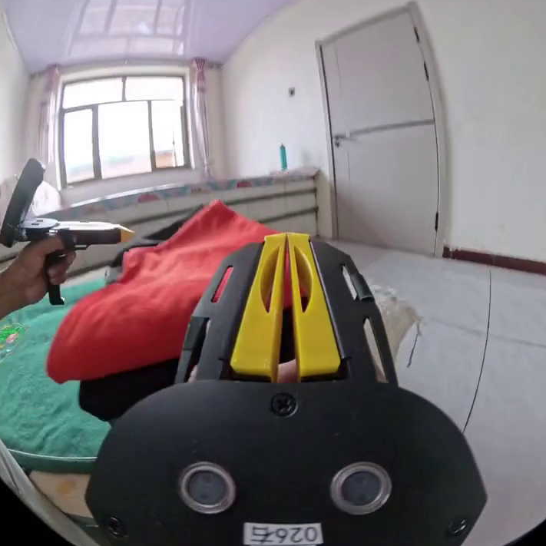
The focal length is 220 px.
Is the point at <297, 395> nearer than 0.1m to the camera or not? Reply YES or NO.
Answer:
YES
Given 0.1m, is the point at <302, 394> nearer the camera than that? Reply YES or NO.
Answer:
YES
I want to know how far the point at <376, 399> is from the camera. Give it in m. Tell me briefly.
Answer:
Its depth is about 0.048m.
